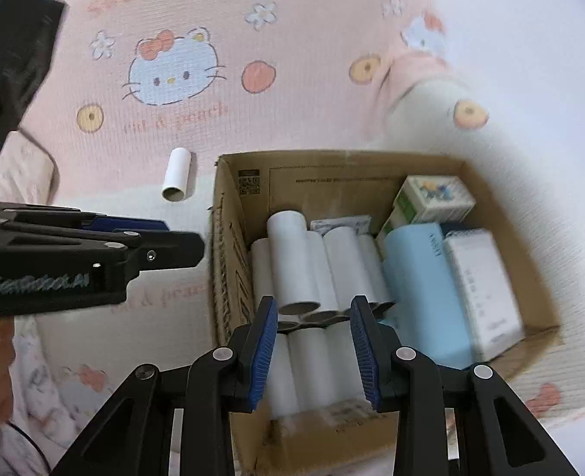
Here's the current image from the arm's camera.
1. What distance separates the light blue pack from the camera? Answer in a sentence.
The light blue pack has a depth from the camera of 245 mm.
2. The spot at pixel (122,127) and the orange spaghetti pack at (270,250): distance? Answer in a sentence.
I can't find the orange spaghetti pack in this picture.
